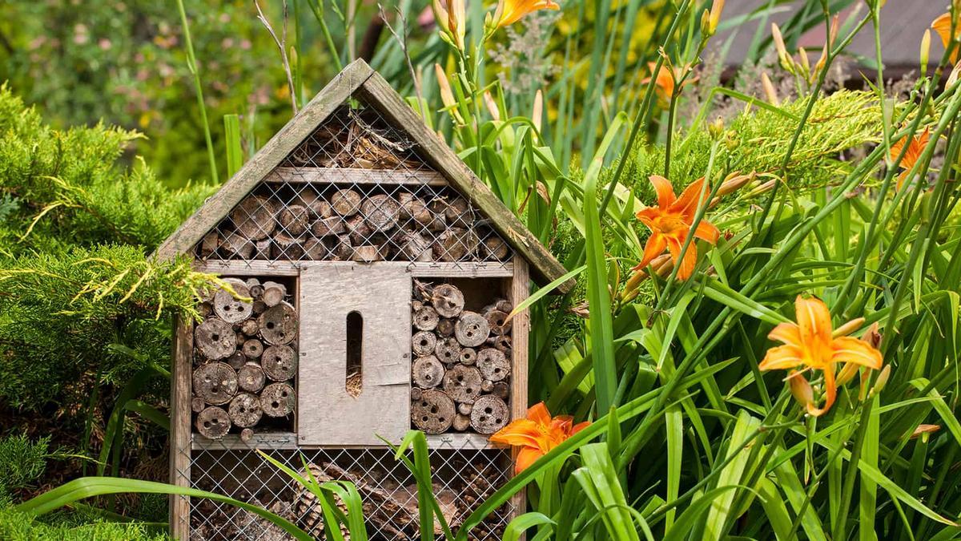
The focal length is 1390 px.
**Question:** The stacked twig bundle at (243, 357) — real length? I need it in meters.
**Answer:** 0.16 meters

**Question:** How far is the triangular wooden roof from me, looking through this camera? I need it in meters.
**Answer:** 1.37 meters

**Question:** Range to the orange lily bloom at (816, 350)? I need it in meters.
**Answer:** 1.08 meters

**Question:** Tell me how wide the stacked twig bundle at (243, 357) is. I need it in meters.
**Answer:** 0.10 meters

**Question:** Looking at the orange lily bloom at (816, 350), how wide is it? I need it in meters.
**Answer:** 0.09 meters

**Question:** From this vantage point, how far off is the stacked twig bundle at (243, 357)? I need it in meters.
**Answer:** 1.37 meters

